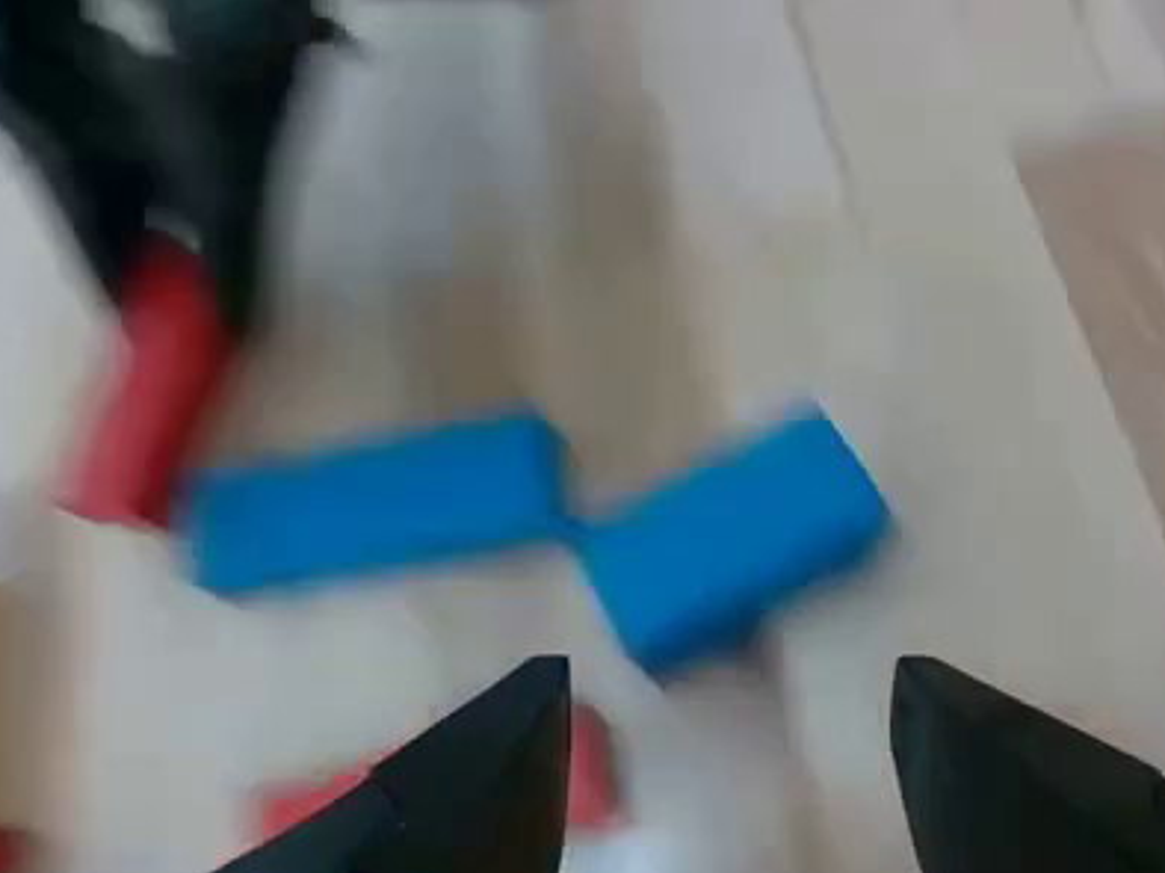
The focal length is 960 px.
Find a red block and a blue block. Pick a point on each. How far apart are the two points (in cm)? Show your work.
Red block: at (146, 436), depth ≈ 23.0 cm
Blue block: at (770, 516), depth ≈ 19.4 cm
Offset in the image plane ≈ 14.7 cm
Depth offset = 23.0 - 19.4 = 3.6 cm
Total distance = √(offset in the image plane² + depth offset²) = √(14.7² + 3.6²) = 15.1 cm
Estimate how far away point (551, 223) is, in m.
0.268
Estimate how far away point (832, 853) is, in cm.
19.7
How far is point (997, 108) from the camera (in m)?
0.256
